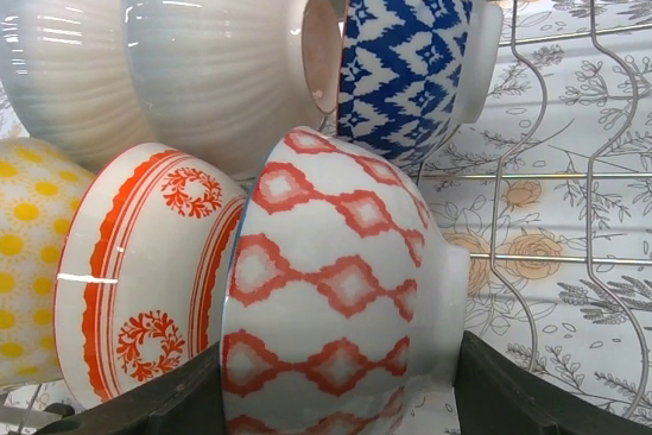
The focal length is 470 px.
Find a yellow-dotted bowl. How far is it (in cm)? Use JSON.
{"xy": [17, 253], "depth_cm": 17.3}
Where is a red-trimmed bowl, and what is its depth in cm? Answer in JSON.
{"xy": [147, 265], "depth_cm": 14.9}
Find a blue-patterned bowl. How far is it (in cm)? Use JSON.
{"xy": [409, 63], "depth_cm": 16.5}
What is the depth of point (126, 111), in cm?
22.5
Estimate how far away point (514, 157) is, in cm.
27.0
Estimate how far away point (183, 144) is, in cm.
20.8
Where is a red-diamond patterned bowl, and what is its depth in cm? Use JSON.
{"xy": [331, 301], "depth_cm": 11.3}
